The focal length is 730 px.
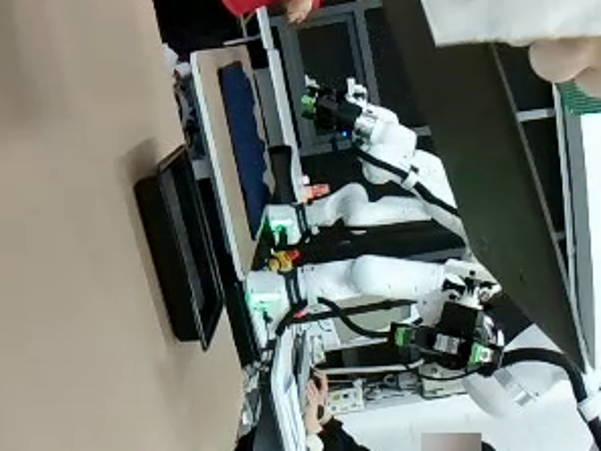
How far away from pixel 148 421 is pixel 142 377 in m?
0.038

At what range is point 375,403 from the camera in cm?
528.5

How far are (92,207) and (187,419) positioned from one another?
0.249 m

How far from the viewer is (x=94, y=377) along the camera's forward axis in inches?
18.98

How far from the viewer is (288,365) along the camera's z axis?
2.226 meters

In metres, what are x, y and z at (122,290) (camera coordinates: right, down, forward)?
(-0.144, 0.050, 0.581)

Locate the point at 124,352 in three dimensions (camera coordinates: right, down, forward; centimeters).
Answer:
(-13.7, 9.6, 54.9)

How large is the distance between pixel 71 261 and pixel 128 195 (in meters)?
0.165

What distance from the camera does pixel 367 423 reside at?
5.043m

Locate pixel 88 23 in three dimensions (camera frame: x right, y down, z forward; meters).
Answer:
(-0.183, -0.179, 0.607)

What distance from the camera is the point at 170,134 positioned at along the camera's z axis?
848 mm

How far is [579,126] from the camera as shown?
4399 millimetres

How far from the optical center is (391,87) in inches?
186.60

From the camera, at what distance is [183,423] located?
66.8cm

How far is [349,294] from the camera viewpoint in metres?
2.008

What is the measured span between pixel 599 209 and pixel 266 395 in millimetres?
3321

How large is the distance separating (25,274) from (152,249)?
0.269 metres
